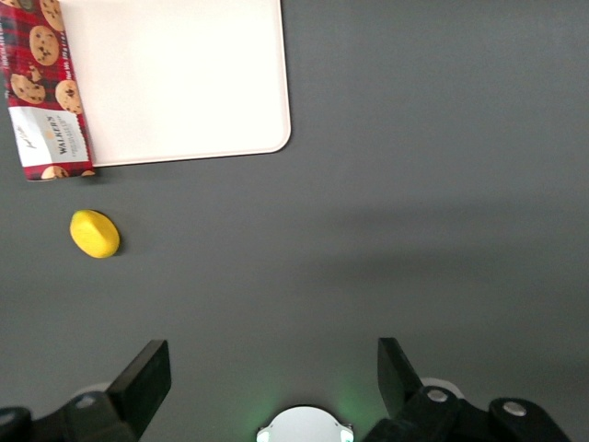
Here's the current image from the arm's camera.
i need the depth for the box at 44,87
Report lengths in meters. about 0.492 meters
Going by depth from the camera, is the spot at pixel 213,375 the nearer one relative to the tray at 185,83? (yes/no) no
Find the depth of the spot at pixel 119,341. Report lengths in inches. about 26.0 inches
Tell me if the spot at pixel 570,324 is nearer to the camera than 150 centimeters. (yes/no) yes
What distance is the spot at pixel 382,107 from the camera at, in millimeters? about 523 millimeters
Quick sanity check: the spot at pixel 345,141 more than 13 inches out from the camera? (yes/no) yes
